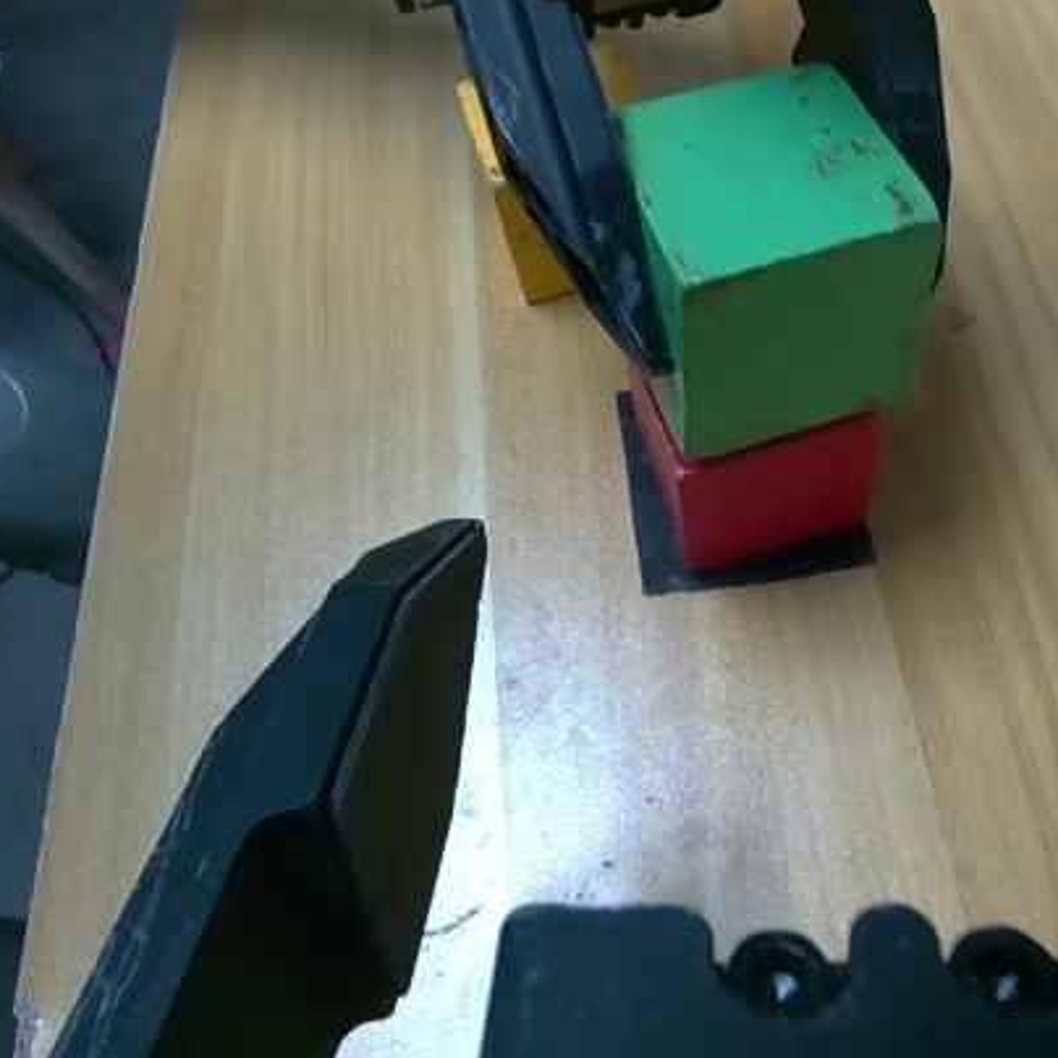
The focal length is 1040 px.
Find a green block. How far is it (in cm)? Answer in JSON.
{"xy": [792, 229], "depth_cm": 14.5}
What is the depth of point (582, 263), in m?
0.153
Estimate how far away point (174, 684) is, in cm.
21.0
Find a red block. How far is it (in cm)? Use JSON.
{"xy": [802, 488], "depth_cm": 20.0}
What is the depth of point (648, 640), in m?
0.210
